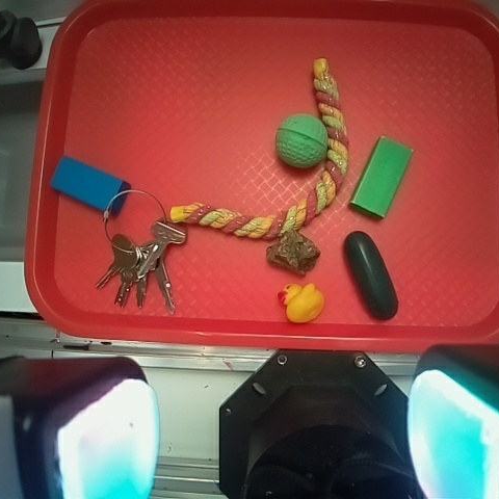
Operator: what length is the smooth green block at pixel column 383, row 177
Robot: 6.4 cm
Operator: How broad is the green ball at pixel column 300, row 141?
Robot: 3.9 cm
Operator: What does the smooth green block at pixel column 383, row 177 measure across?
Robot: 3.0 cm
Operator: What's the spatial distance between the smooth green block at pixel column 383, row 177 and the red tray at pixel column 267, row 61?
Robot: 14.2 cm
Operator: How far does the camera sit from the small yellow rubber duck at pixel column 303, row 303?
Robot: 26.4 cm
